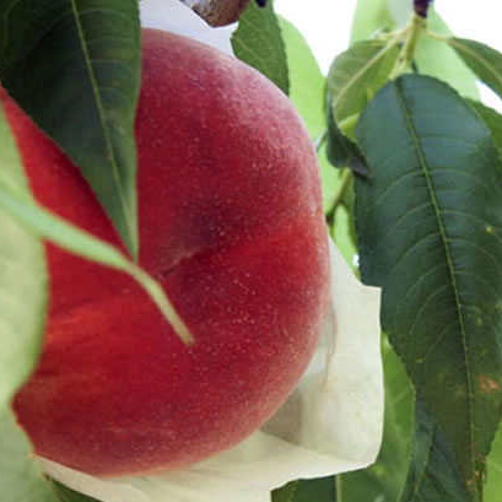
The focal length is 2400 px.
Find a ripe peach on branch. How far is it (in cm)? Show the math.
Location: (198, 258)
Endpoints: (120, 475), (238, 63)
Size in the image = √((238 − 120)² + (475 − 63)²) = 429 px
Real size ≈ 8.0 cm
Depth = focal length × real size / size in the image = 2400 × 8.0 / 429 = 44.8 cm
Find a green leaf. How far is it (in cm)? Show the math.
Location: (440, 255)
Endpoints: (410, 75), (480, 487)
Size in the image = √((480 − 410)² + (487 − 75)²) = 418 px
Real size ≈ 9.0 cm
Depth = focal length × real size / size in the image = 2400 × 9.0 / 418 = 51.7 cm
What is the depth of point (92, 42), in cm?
42.3
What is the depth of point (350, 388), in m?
0.49
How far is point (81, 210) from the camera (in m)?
0.42
